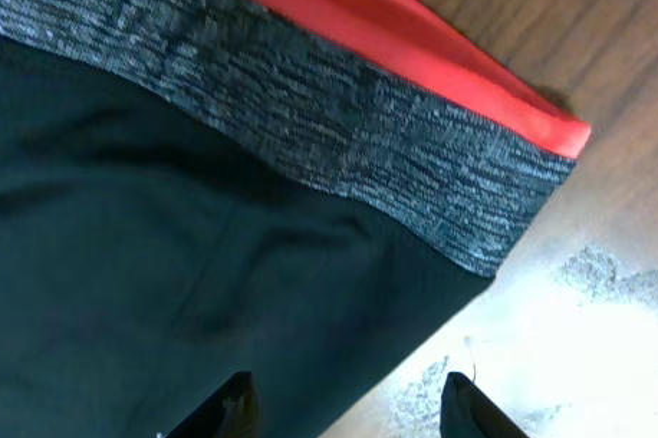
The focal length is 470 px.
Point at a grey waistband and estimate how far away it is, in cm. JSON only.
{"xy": [346, 128], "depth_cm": 12.9}
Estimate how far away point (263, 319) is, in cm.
16.0
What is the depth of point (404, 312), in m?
0.15
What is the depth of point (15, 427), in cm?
19.5
